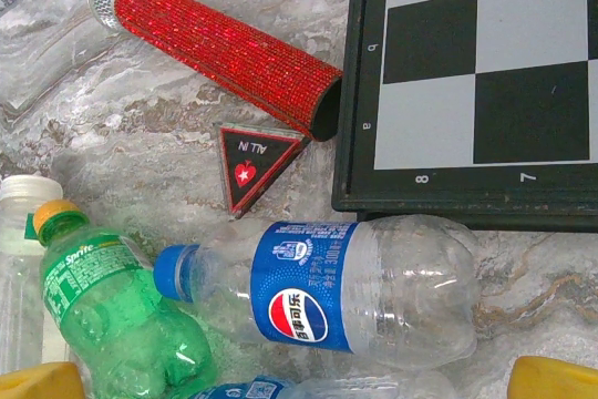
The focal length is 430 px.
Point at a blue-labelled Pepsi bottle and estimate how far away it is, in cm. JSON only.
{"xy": [357, 295], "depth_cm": 16.2}
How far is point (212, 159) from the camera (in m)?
0.284
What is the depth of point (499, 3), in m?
0.181
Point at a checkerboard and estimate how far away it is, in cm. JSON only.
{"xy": [502, 73], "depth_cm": 17.5}
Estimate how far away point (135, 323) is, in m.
0.218
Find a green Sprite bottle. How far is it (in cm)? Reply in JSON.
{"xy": [120, 321], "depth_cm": 21.8}
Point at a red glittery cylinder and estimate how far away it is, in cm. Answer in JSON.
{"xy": [214, 45], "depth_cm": 25.3}
